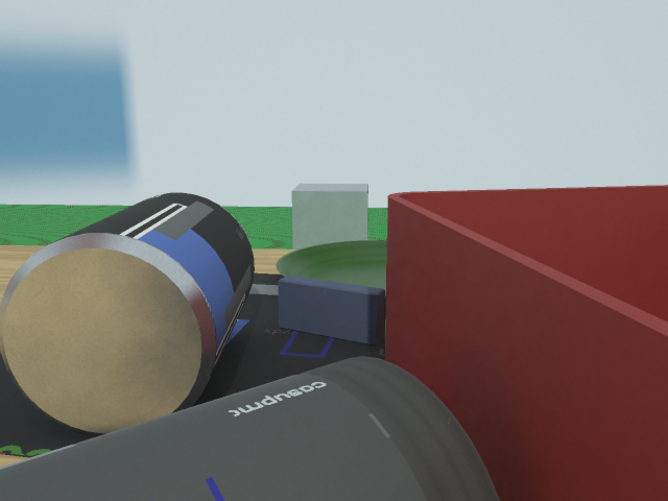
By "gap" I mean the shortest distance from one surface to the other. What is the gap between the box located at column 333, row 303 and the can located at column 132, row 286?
1.4cm.
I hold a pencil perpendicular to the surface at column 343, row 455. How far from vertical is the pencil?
26 deg.
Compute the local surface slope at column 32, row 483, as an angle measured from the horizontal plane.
4 deg.
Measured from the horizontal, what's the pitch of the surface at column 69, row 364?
90 deg.
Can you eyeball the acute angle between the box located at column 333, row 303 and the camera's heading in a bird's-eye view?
63 deg.
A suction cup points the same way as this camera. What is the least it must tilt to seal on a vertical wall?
13 deg.
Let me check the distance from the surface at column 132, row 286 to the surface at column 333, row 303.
12.4cm.
